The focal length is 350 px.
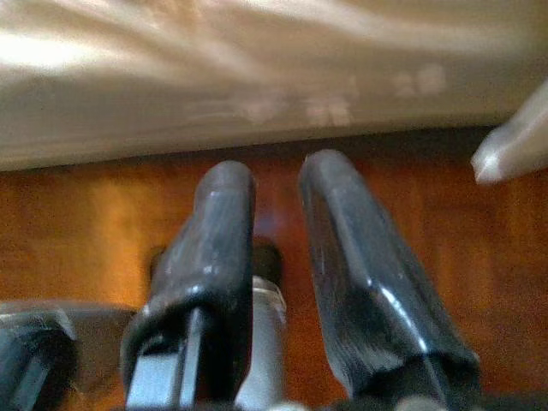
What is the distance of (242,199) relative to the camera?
73 mm

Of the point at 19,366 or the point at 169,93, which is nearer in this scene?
the point at 19,366

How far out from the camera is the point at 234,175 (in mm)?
81

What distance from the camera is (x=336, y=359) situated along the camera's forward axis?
0.069 m

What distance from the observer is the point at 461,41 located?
24.6 centimetres

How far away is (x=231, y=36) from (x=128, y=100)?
0.354 ft

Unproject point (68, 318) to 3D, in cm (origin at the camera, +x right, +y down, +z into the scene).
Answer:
(-16.5, 9.4, 27.5)

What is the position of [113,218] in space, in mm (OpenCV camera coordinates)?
(-308, 32, 660)

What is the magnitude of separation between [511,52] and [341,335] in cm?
27.8

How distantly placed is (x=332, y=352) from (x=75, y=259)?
2.332 ft

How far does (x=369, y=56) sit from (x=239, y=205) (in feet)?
0.765

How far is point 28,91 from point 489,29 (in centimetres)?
35.0

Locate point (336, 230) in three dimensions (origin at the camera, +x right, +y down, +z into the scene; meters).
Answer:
(0.012, 0.006, 0.067)

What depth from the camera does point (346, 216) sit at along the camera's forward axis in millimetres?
67

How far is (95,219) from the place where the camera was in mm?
661

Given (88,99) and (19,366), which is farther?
(88,99)

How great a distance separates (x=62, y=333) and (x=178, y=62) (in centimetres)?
23.1

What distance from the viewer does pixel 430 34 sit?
0.245 meters

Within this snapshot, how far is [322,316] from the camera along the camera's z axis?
76mm

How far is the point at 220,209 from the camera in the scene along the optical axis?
0.068 m
